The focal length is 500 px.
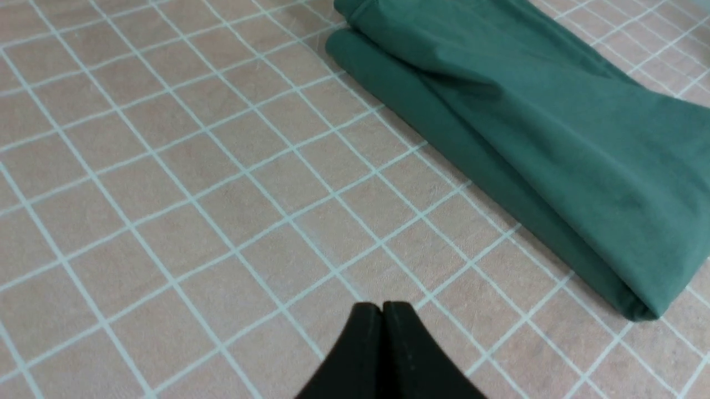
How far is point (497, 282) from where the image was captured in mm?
324

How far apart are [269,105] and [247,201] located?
89 mm

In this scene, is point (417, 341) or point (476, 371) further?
point (476, 371)

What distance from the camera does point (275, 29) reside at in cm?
42.9

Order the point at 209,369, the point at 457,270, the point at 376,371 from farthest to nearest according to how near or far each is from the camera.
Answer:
the point at 457,270
the point at 209,369
the point at 376,371

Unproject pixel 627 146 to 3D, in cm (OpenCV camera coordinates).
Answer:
(18.5, -4.4, 35.8)

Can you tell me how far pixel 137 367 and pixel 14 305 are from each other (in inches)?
2.93

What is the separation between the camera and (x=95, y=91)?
1.165ft

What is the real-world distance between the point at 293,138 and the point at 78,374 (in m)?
0.196

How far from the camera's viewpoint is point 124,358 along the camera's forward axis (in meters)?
0.260

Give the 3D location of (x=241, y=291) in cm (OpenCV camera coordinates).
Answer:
(-7.2, 4.8, 29.1)

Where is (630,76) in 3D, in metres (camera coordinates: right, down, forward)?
(0.250, -0.125, 0.477)

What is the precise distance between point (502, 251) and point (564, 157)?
0.240 ft

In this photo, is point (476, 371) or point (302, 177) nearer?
point (476, 371)

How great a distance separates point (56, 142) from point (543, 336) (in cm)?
33.1

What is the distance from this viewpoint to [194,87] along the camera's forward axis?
0.375 metres

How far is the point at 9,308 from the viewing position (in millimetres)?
264

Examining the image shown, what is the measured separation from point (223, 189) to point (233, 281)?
6.6 centimetres

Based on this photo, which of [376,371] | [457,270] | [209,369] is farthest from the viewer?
[457,270]

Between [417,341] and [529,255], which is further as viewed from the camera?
[529,255]

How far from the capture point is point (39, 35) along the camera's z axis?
1.240 ft

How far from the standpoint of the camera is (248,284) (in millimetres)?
294

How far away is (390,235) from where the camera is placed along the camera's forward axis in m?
0.330
